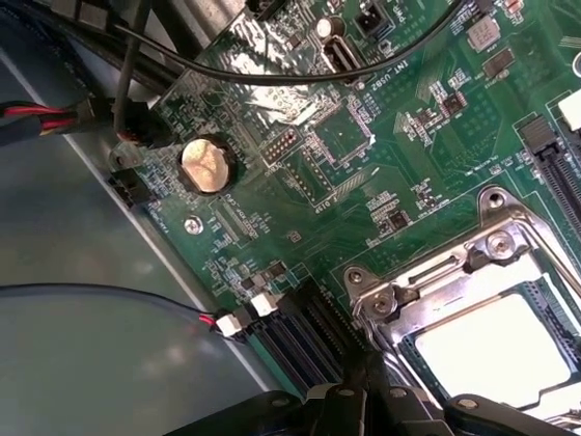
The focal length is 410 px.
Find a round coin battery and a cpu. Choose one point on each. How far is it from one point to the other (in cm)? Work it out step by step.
Round coin battery: at (206, 164), depth: about 15.1 cm
Cpu: at (493, 348), depth: about 14.3 cm
Difference across the image: about 12.2 cm
Depth difference = 15.1 - 14.3 = 0.8 cm
Straight-line distance = sqrt(difference across the image^2 + depth difference^2) = sqrt(12.2^2 + 0.8^2) = 12.2 cm
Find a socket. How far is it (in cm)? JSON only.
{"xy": [497, 243], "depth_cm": 13.1}
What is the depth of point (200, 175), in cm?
15.4
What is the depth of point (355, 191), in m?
0.14
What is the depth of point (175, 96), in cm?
15.0
